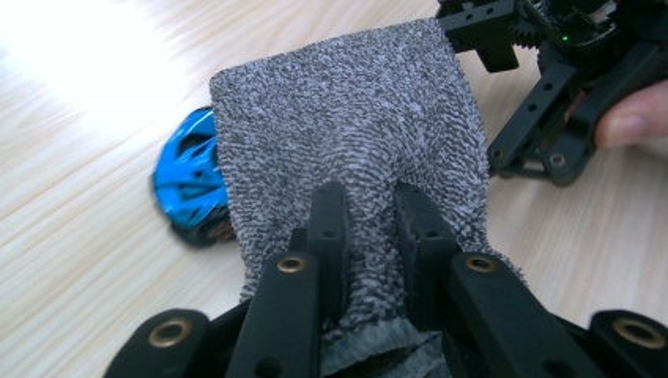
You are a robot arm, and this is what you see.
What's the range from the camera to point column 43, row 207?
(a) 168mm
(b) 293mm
a
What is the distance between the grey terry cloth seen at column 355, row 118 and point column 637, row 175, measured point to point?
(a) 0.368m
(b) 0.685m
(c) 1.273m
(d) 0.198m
d
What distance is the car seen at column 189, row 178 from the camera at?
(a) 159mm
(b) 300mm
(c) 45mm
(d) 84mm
a
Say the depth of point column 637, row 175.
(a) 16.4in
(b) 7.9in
b
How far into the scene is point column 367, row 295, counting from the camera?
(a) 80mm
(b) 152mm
a
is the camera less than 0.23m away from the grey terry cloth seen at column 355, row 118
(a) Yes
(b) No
a
